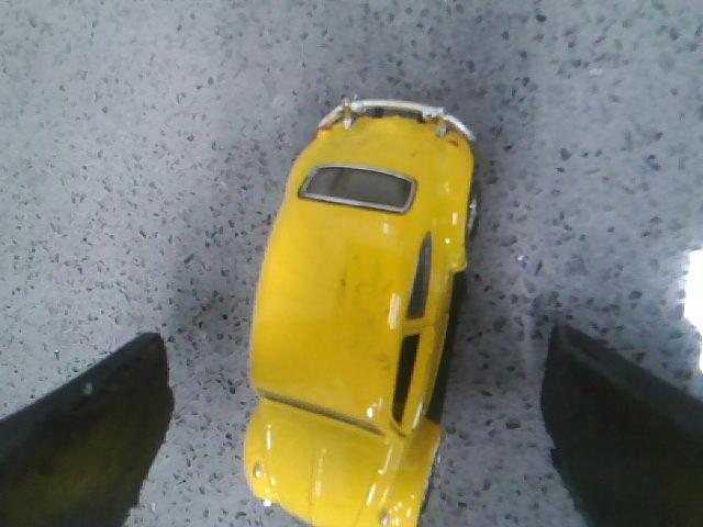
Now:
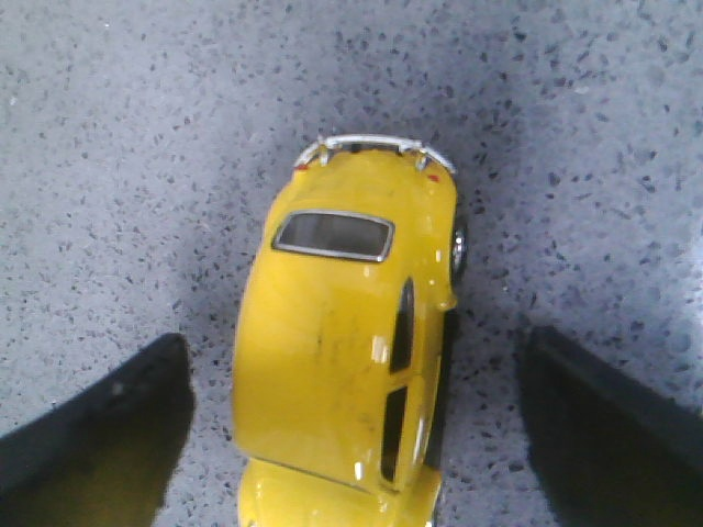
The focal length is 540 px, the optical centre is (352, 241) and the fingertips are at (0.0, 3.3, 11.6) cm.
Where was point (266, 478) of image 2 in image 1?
[276, 419]
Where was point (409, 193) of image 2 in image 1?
[430, 155]
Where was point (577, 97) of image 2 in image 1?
[591, 77]
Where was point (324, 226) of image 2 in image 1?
[349, 180]
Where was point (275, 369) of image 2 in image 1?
[297, 308]
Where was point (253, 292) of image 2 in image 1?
[278, 238]
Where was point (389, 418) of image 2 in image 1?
[402, 362]
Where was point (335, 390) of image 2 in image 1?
[354, 330]
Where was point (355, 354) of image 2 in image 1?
[376, 296]
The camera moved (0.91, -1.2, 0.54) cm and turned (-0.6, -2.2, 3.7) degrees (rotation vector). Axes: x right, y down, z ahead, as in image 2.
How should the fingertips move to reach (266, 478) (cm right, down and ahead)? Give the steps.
In image 1: (276, 419)
Lens distortion: small
With the camera's turn undone = (276, 419) rotated by (0.6, 2.2, -3.7) degrees = (309, 416)
Shift in y = 416 - 478 = -62 px
Pixels from centre = 416 - 241 = 175 px
Depth = (focal length · move down - pixels from centre · move ahead) / shift = (540 · (-1.2) - 175 · 0.54) / (-62) = (-648 - 94.5) / (-62) = -742.5 / (-62) = 12.0 cm
Right of the camera = (x - centre x) · depth / focal length = (266 - 352) · 12.0 / 540 = -1.9 cm
Down from the camera = (y - centre y) · depth / focal length = (478 - 241) · 12.0 / 540 = 5.3 cm
From the fingertips = (right, down, depth) - fingertips = (-1.9, 5.3, 12.0) - (0.0, 3.3, 11.6) = (-1.9, 2.0, 0.4) cm
Between the fingers? no
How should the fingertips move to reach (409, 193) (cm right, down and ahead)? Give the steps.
In image 1: (430, 155)
Lens distortion: small
With the camera's turn undone = (430, 155) rotated by (0.6, 2.2, -3.7) degrees = (445, 143)
Shift in y = 143 - 193 = -50 px
Pixels from centre = 143 - 241 = -98 px
Depth = (focal length · move down - pixels from centre · move ahead) / shift = (540 · (-1.2) - (-98) · 0.54) / (-50) = (-648 - (-52.92)) / (-50) = -595.08 / (-50) = 11.9 cm
Right of the camera = (x - centre x) · depth / focal length = (409 - 352) · 11.9 / 540 = 1.3 cm
Down from the camera = (y - centre y) · depth / focal length = (193 - 241) · 11.9 / 540 = -1.1 cm
From the fingertips = (right, down, depth) - fingertips = (1.3, -1.1, 11.9) - (0.0, 3.3, 11.6) = (1.3, -4.4, 0.3) cm
Between the fingers? no
